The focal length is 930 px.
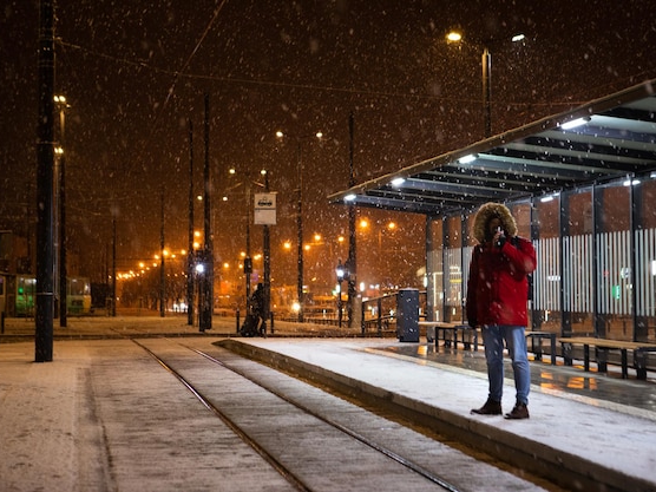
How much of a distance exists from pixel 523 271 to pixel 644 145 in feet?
18.7

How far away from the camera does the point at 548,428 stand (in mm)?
8372

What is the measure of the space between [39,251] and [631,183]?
10428mm

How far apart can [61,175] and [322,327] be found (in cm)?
1346

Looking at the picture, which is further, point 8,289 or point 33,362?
point 8,289

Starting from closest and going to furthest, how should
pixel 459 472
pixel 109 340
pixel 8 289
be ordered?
pixel 459 472, pixel 109 340, pixel 8 289

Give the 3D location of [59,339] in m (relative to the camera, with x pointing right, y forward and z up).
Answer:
(-8.67, 29.99, -3.01)

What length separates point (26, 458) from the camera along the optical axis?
7616 millimetres

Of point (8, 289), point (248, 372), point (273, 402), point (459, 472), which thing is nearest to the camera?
point (459, 472)

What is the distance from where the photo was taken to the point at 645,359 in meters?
13.1

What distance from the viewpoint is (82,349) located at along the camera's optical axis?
22.3 meters

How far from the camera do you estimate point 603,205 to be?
1610 centimetres

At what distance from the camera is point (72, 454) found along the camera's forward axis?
789 cm

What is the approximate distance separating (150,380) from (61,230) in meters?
28.3

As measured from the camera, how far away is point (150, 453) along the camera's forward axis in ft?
27.3

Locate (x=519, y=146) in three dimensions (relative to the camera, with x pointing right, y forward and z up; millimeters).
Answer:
(3012, 14656, 1557)

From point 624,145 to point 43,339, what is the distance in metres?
10.8

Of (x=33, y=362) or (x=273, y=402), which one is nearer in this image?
(x=273, y=402)

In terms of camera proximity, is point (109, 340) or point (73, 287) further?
point (73, 287)

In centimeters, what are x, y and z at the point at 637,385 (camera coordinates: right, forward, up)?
(415, 1250, -186)

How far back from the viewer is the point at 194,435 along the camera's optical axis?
9284mm

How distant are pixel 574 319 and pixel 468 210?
5.06m

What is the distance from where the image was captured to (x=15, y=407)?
10698 millimetres
